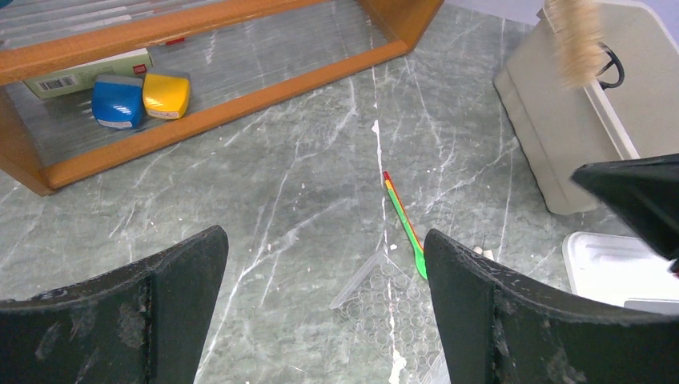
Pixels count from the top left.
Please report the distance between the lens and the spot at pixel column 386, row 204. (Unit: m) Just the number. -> 0.428
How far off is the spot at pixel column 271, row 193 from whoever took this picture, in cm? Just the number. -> 39.4
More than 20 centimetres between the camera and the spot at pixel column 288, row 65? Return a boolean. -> True
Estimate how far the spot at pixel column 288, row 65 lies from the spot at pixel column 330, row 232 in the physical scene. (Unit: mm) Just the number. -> 237
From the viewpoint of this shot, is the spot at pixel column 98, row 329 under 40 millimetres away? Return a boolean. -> False
